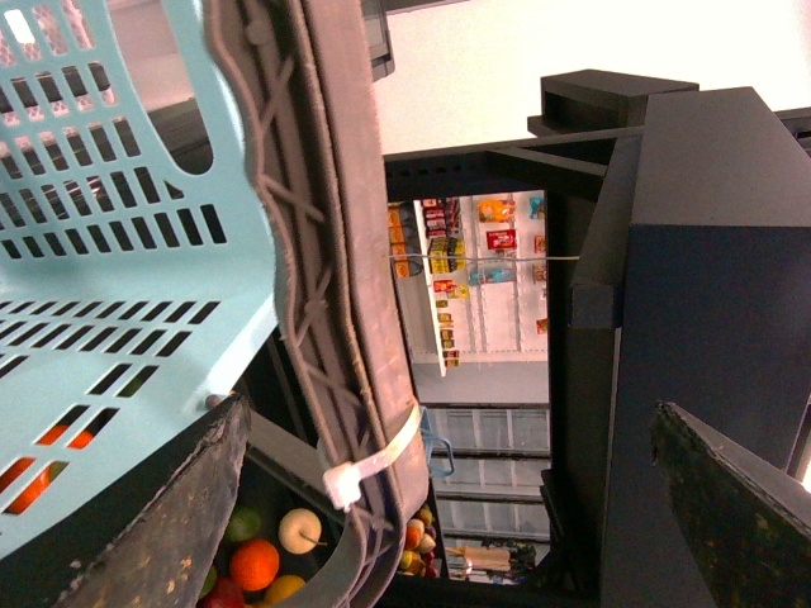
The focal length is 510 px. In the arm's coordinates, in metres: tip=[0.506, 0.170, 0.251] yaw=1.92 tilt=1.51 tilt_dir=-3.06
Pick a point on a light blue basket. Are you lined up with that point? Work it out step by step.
Light blue basket: at (115, 252)
Spot straight below the gripper: (351, 424)
Gap right in the image ≈ 0.074 m (as if seen from straight overhead; perspective puts the point's pixel left of the landing spot)
Gap up in the image ≈ 0.189 m
Image right, in the arm's axes = (cos(yaw), sin(yaw)) = (cos(1.92), sin(1.92)) = (-0.342, 0.940)
Image up, in the arm's axes = (-sin(yaw), cos(yaw)) = (-0.940, -0.342)
Move = gap right * image right + gap up * image up = 0.074 * (-0.342, 0.940) + 0.189 * (-0.940, -0.342) = (-0.203, 0.005) m
Goal = tip + move = (0.506, 0.170) + (-0.203, 0.005) = (0.303, 0.175) m
Distance to move = sqrt((-0.203)^2 + 0.005^2) = 0.203 m
Lined up (within 0.02 m)? 0.203 >= 0.02, so no
